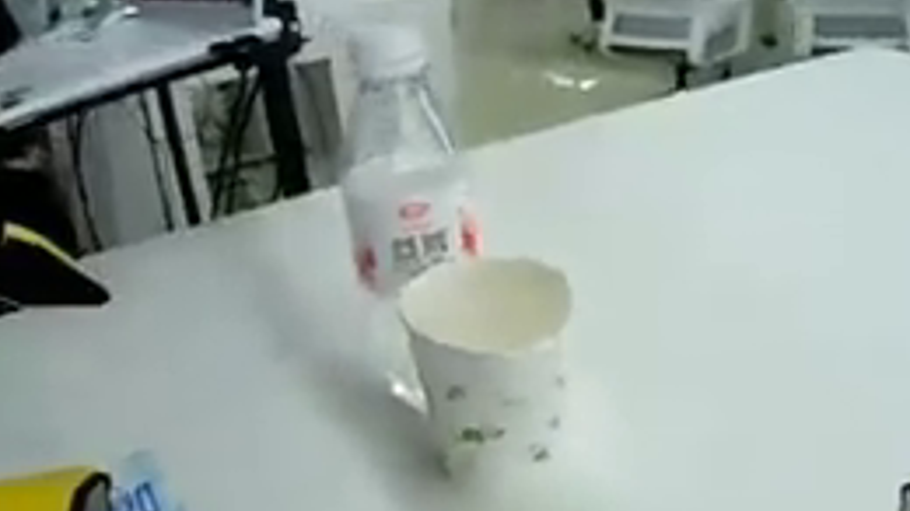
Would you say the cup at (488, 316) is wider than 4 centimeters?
Yes
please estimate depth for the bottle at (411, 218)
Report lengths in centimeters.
About 31.4 centimeters from the camera.
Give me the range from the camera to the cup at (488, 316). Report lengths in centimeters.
The depth is 28.4 centimeters.
